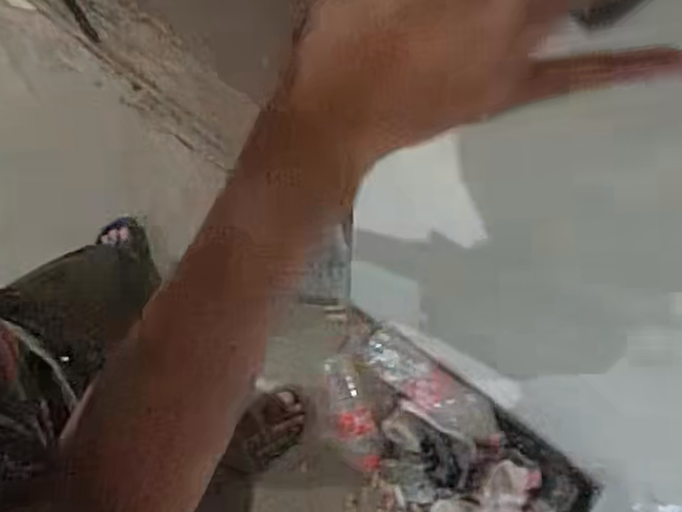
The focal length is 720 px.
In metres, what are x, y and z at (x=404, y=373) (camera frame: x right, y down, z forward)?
(0.127, 0.232, 1.433)

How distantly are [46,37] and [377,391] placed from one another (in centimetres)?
107.1

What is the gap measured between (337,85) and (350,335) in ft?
3.999

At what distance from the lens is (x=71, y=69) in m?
1.620

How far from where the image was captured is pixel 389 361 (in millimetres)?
1450

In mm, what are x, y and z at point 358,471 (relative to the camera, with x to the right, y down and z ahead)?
(35, 421, 1414)

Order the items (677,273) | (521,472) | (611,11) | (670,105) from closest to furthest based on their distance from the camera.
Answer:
1. (611,11)
2. (670,105)
3. (677,273)
4. (521,472)

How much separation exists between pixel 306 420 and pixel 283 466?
0.329 ft

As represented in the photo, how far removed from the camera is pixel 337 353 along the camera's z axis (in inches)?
59.03

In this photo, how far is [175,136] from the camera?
161.4cm

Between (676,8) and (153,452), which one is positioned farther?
(153,452)

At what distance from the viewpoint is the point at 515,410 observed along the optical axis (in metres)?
1.304

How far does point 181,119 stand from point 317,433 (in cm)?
74.3

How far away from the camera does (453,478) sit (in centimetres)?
138.7

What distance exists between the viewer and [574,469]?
134.5 centimetres

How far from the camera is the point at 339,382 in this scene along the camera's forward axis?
1.485 meters

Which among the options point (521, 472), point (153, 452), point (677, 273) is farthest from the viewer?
point (521, 472)

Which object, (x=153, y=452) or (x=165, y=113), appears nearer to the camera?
(x=153, y=452)

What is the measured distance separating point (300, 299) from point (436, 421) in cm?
38.3

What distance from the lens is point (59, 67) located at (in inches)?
64.02

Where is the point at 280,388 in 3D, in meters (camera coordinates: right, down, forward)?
(-0.126, 0.276, 1.511)

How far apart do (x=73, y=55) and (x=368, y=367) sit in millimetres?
948
